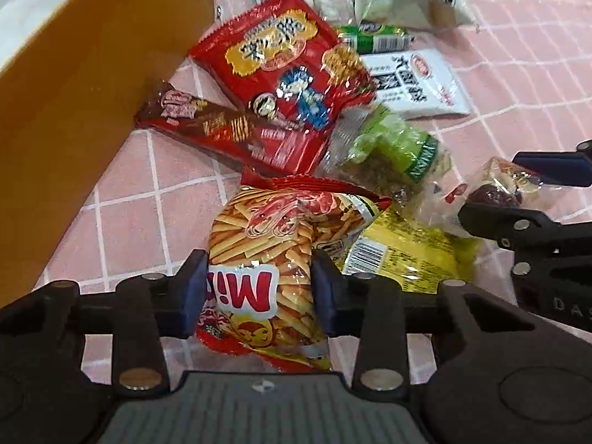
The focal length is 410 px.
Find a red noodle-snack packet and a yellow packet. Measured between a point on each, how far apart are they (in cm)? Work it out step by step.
Red noodle-snack packet: at (267, 230), depth ≈ 14.5 cm
Yellow packet: at (402, 250), depth ≈ 21.6 cm
Gap across the image ≈ 7.9 cm
Depth gap = 21.6 - 14.5 = 7.1 cm
Distance = sqrt(gap across the image^2 + depth gap^2) = sqrt(7.9^2 + 7.1^2) = 10.6 cm
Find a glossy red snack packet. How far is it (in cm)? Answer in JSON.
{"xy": [276, 58], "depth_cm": 25.5}
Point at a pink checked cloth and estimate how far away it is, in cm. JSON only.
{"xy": [546, 73], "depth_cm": 30.5}
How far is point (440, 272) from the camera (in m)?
0.210
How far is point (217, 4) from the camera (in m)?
0.321
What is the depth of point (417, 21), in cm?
31.1
